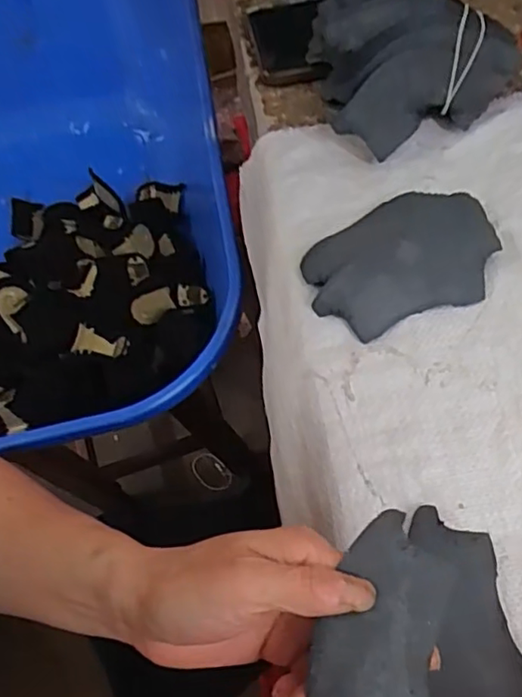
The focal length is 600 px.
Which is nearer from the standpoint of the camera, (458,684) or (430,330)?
(458,684)

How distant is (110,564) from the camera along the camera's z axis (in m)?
0.267

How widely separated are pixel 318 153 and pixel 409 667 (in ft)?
1.177

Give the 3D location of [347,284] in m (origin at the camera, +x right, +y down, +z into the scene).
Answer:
(0.057, -0.038, 0.388)

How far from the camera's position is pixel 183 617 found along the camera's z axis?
9.25 inches

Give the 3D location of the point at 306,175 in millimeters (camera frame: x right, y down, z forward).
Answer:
(35, -117, 450)

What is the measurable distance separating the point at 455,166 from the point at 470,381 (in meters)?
0.172

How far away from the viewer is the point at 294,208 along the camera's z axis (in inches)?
17.29

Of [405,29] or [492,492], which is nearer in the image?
[492,492]

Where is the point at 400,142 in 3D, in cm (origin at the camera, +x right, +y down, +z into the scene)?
(10.3, -14.2, 44.8)

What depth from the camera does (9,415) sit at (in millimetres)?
581

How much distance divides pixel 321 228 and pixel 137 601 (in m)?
0.272

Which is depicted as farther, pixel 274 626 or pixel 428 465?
pixel 428 465

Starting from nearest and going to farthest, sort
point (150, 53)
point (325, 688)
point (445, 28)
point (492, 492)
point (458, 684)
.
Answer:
1. point (325, 688)
2. point (458, 684)
3. point (492, 492)
4. point (445, 28)
5. point (150, 53)

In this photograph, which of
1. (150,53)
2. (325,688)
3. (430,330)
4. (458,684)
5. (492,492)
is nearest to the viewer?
(325,688)

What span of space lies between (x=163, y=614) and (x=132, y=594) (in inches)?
0.72

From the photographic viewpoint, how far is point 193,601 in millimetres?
235

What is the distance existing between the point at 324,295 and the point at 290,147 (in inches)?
5.28

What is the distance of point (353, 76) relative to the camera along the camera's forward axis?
0.436 m

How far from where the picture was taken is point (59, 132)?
2.824 feet

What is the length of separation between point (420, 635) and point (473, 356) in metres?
0.194

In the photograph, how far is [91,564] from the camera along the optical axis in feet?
0.887

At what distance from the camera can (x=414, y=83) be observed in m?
0.438
